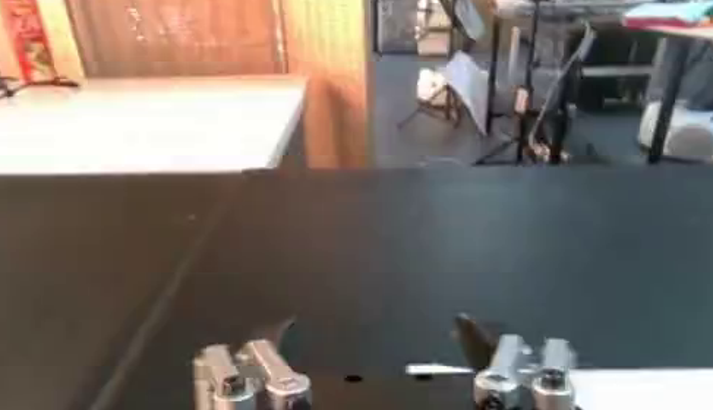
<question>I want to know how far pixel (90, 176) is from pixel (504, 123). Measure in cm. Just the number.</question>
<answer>314.2</answer>
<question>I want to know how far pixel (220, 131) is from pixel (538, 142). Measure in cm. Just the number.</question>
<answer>204.9</answer>
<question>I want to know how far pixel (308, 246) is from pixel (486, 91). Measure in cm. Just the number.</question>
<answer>320.8</answer>
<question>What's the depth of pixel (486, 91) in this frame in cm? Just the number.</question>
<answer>336.4</answer>
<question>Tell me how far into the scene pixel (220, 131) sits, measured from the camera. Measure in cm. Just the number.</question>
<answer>72.7</answer>
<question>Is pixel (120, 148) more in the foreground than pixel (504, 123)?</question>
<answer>yes</answer>
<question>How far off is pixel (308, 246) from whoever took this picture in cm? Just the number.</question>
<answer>41.0</answer>
